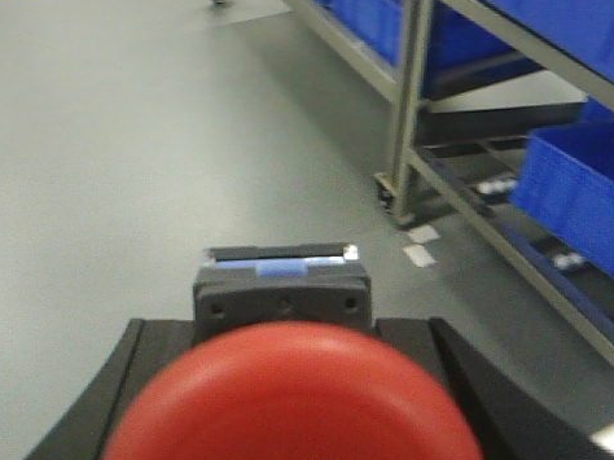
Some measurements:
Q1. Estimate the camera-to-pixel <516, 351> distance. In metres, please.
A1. About 1.40 metres from the camera.

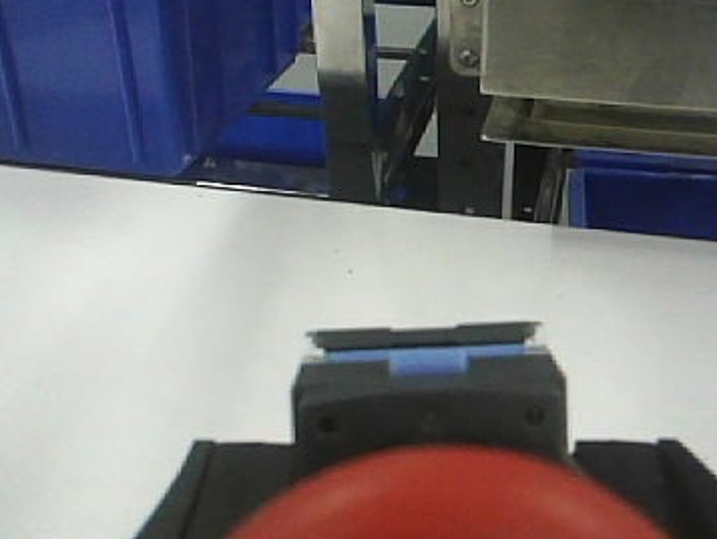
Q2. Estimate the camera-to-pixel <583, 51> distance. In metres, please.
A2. About 0.56 metres from the camera.

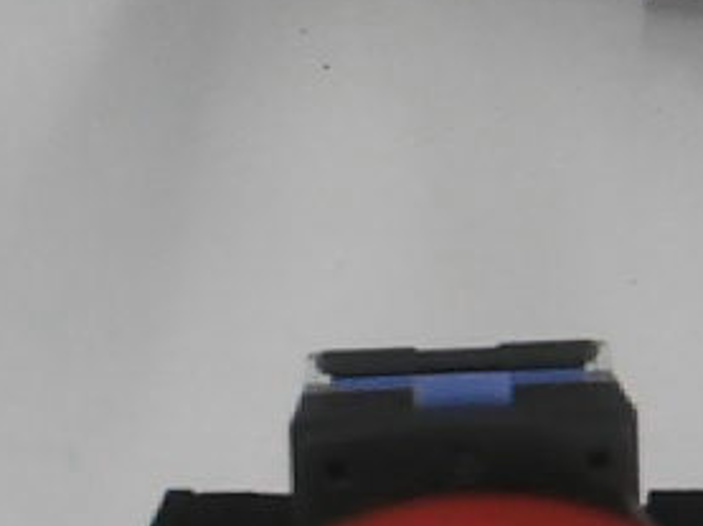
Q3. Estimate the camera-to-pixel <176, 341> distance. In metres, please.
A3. About 0.46 metres from the camera.

